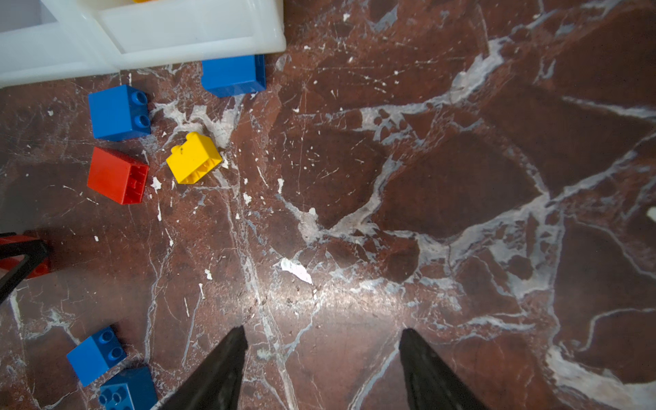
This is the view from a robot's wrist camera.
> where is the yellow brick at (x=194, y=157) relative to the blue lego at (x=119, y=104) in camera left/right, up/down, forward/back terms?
0.062 m right; 0.039 m down; 0.011 m back.
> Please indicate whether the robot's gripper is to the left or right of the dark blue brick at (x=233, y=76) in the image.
Right.
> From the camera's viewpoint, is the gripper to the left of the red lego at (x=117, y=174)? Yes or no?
No.
